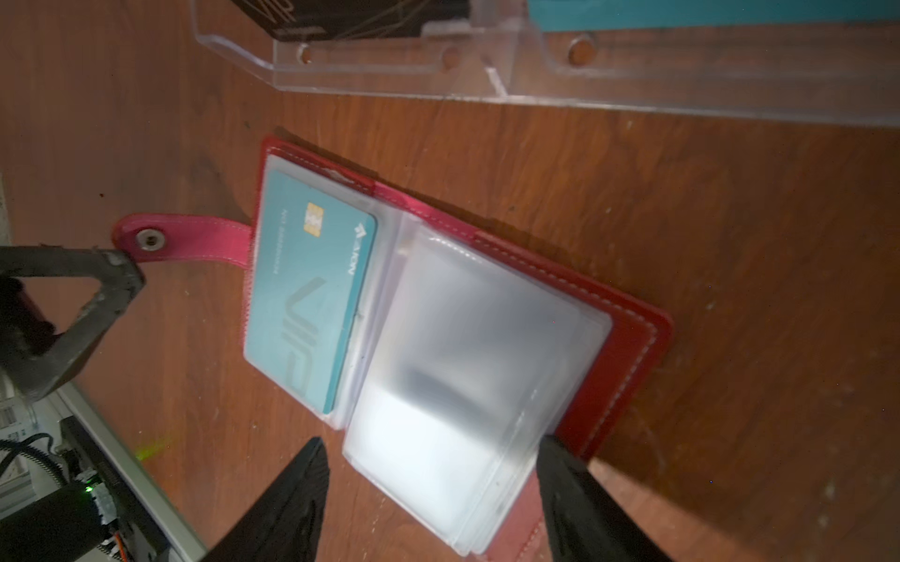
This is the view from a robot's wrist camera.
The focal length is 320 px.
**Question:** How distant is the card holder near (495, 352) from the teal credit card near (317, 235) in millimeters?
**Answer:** 76

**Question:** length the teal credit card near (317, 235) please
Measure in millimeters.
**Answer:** 85

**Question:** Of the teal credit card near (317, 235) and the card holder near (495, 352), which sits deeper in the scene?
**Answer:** teal credit card

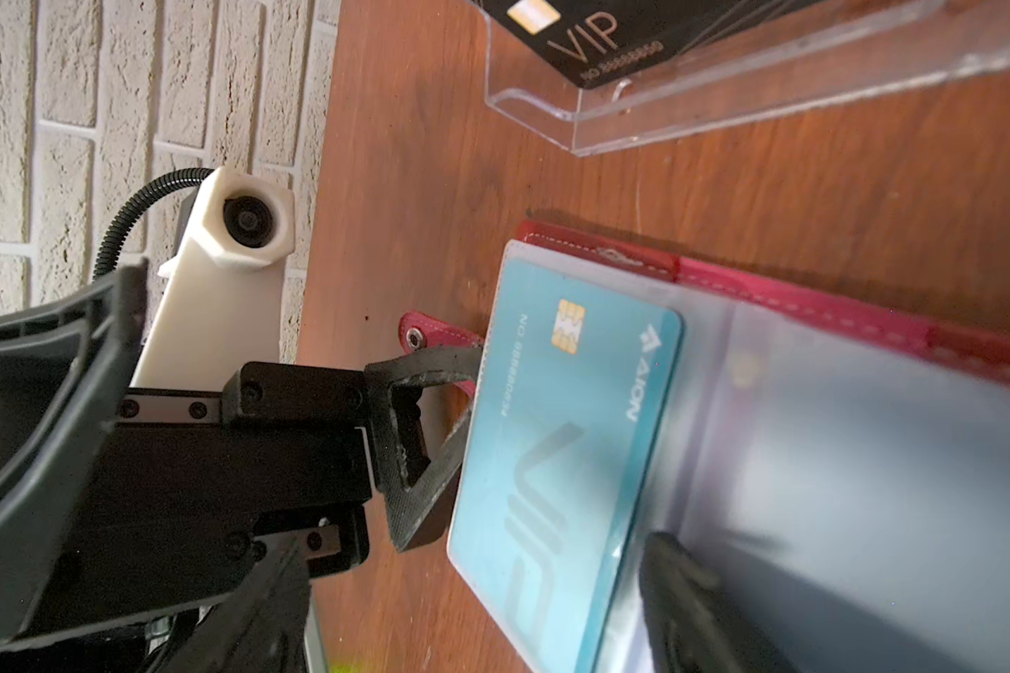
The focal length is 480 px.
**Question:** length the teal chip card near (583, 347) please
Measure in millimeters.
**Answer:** 83

